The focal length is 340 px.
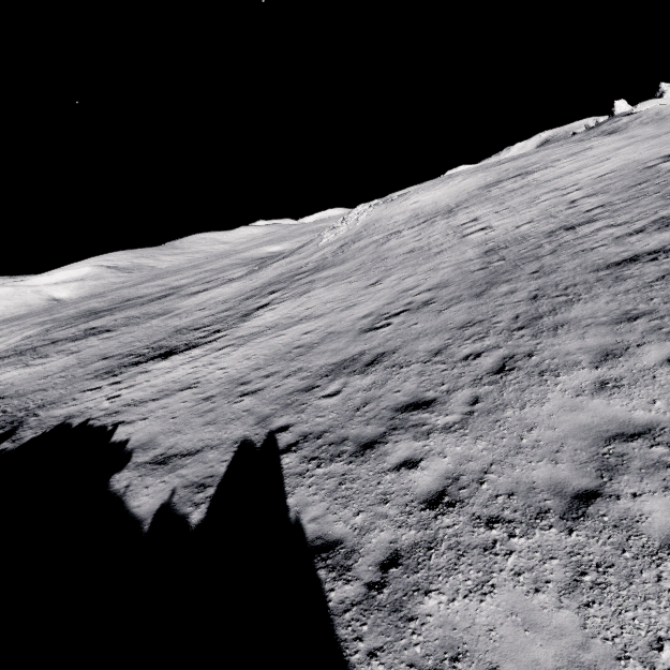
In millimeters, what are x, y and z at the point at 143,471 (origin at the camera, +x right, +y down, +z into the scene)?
(-5671, 4023, 10181)

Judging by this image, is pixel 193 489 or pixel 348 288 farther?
pixel 348 288

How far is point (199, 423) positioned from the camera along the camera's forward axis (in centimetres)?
1187

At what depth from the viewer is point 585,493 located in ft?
17.5

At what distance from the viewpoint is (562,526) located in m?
5.03

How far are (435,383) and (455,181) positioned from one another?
35.8m

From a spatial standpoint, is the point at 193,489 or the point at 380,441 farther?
the point at 193,489

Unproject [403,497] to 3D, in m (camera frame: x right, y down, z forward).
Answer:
(1.29, 3.05, 6.45)

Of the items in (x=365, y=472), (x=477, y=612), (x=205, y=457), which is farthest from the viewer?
(x=205, y=457)

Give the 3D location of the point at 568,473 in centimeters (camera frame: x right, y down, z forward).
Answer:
(391, 231, 574)

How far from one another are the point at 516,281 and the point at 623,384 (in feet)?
22.5

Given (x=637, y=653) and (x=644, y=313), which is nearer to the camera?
(x=637, y=653)

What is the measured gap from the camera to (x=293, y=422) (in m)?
10.1

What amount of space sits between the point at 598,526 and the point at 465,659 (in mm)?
2578

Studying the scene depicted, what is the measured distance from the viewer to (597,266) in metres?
11.6

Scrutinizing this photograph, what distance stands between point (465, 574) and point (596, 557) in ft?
5.59

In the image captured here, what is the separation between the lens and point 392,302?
16127 millimetres

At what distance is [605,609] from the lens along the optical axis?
408 cm

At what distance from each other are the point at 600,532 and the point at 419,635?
9.42ft

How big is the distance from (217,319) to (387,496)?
2348 cm

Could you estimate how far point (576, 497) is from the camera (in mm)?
5337

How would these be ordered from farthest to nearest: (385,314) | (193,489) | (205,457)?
(385,314)
(205,457)
(193,489)

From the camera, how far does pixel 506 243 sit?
17006 mm
